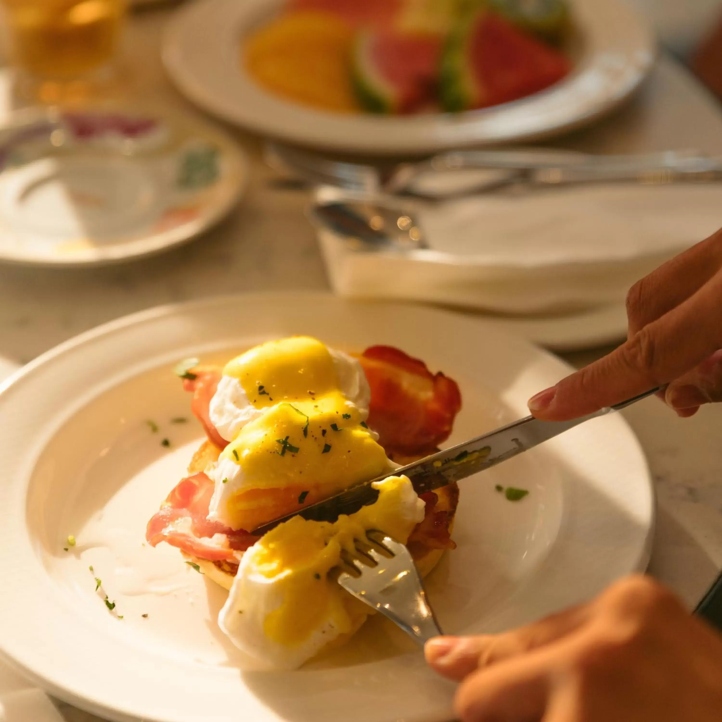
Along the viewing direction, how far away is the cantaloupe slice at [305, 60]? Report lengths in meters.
~0.855 m

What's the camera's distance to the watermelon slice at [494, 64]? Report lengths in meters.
~0.831 m

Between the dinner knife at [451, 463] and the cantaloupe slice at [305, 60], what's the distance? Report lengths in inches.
~17.6 in

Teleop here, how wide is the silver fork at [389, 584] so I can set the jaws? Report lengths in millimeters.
~21 mm

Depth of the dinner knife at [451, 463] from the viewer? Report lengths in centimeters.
~48.1 cm

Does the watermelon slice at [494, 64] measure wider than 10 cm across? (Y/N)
N

